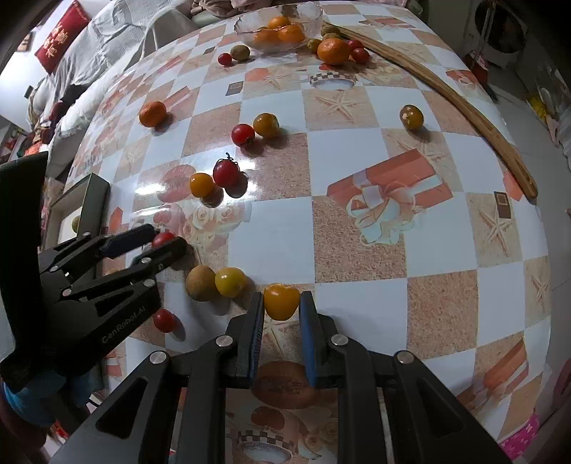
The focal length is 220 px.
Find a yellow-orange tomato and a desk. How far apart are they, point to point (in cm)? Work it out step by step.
Yellow-orange tomato: pixel (281, 301), depth ≈ 11.5 cm
Desk: pixel (357, 228), depth ≈ 14.8 cm
Difference across the image ≈ 6.8 cm
Depth difference = 14.8 − 11.5 = 3.3 cm
Straight-line distance = √(difference across the image² + depth difference²) = √(6.8² + 3.3²) = 7.6 cm
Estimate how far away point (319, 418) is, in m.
0.123
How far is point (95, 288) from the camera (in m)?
0.093
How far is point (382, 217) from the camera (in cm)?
14.5
